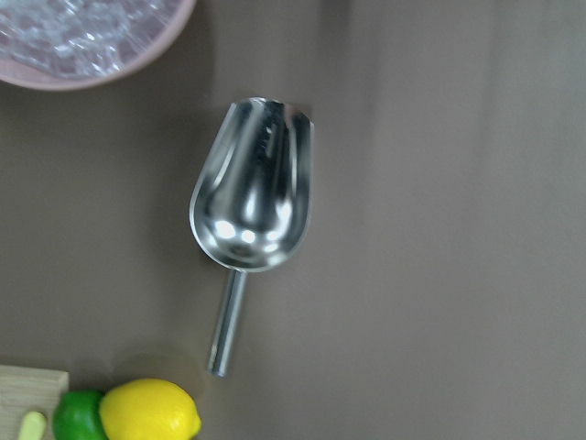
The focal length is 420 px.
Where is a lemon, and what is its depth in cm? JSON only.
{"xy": [143, 408], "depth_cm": 37.4}
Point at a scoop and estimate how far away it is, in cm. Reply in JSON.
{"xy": [249, 208], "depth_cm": 35.6}
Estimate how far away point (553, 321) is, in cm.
41.5
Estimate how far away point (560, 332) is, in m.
0.42
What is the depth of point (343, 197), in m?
0.39
